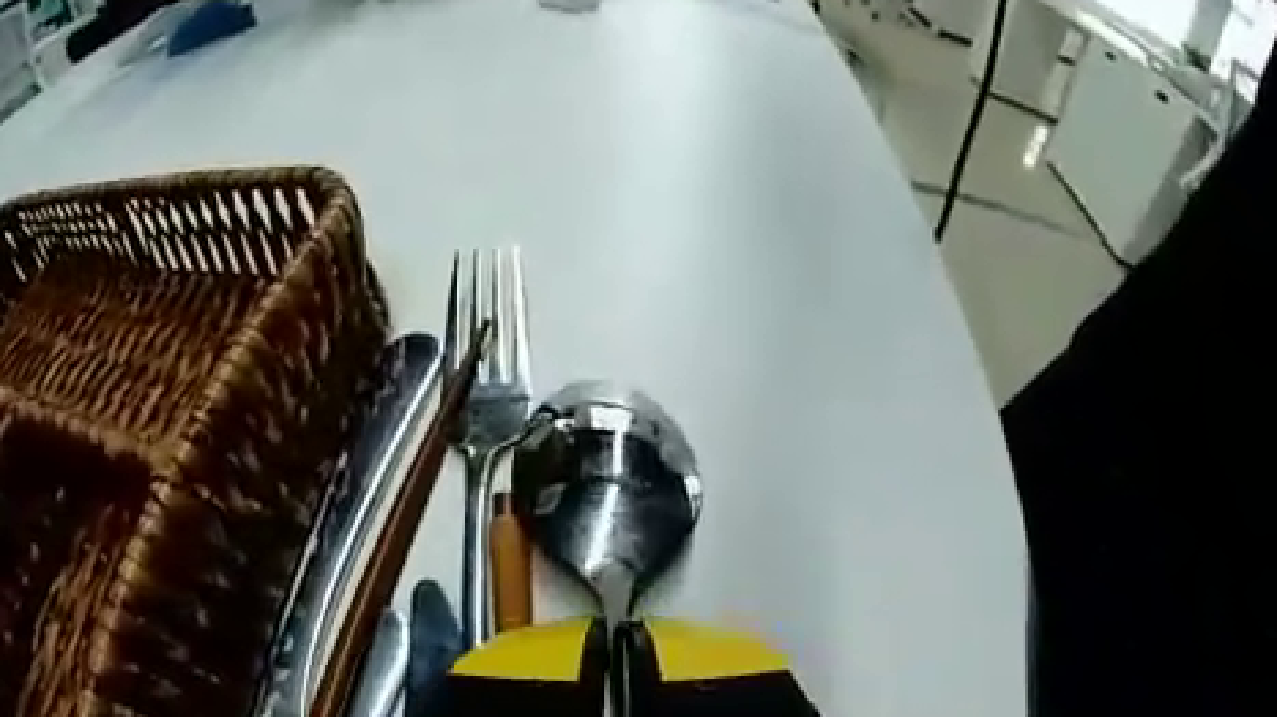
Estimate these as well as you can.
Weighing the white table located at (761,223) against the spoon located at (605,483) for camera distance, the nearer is the spoon.
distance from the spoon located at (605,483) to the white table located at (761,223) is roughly 13.9 cm
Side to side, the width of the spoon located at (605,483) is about 5.0 cm.
